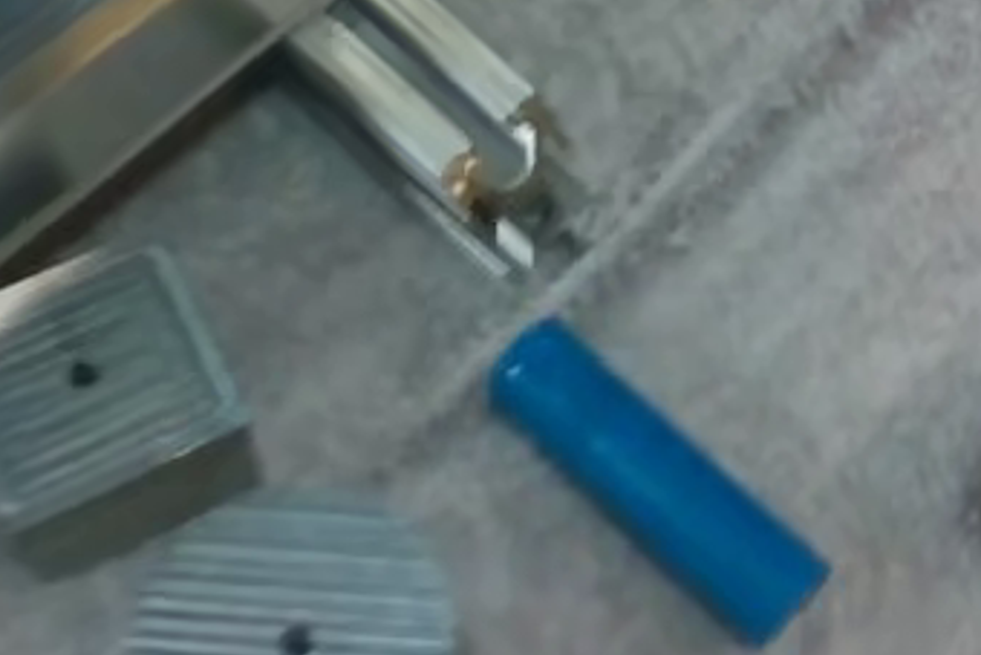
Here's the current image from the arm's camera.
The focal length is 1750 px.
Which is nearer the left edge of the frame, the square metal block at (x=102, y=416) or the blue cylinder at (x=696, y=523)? the square metal block
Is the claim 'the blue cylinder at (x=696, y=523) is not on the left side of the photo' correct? yes
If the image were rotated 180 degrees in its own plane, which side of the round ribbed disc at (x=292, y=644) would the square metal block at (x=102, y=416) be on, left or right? right
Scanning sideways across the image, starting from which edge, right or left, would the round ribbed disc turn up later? right
